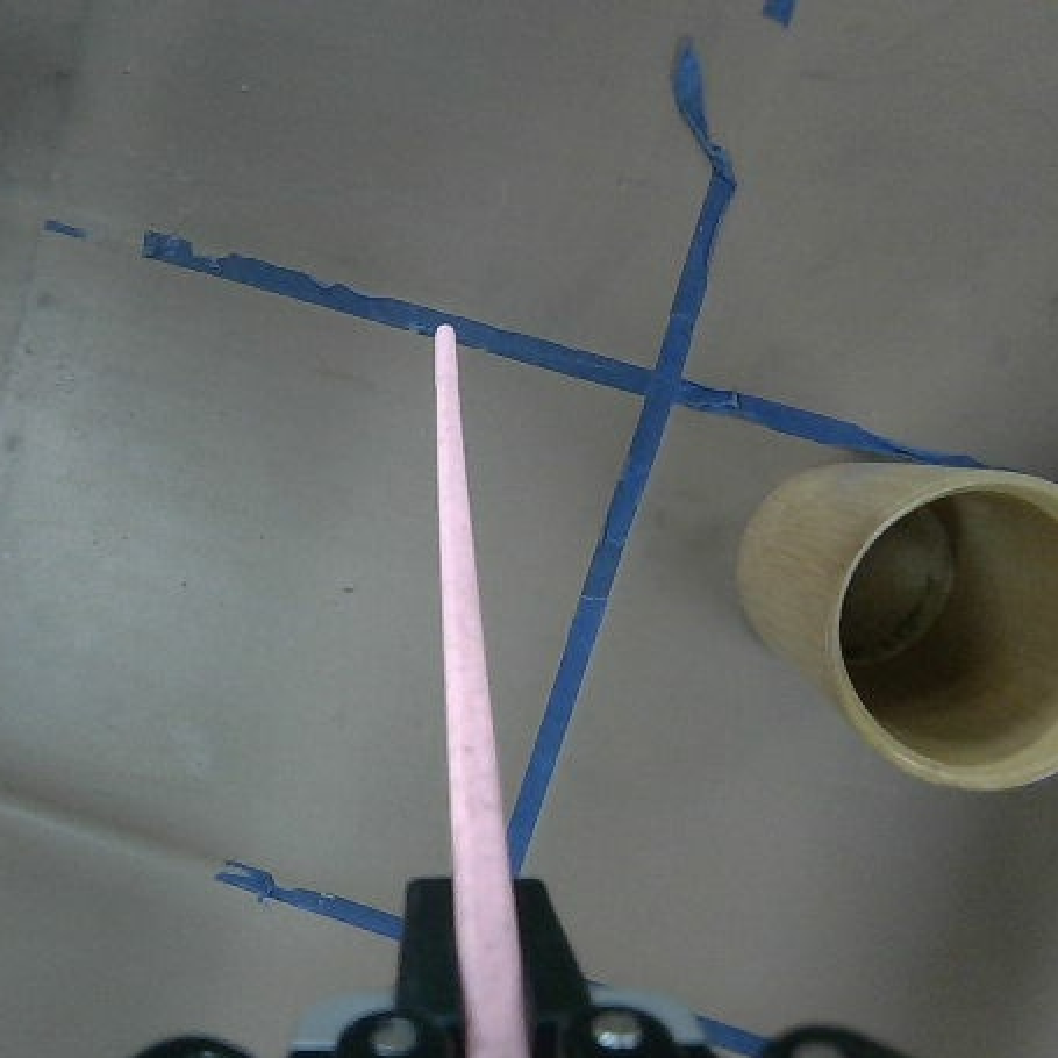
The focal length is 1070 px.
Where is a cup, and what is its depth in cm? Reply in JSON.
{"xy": [956, 603], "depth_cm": 38.1}
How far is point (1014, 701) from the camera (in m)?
0.318
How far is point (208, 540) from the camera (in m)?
0.433
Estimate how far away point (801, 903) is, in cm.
42.0
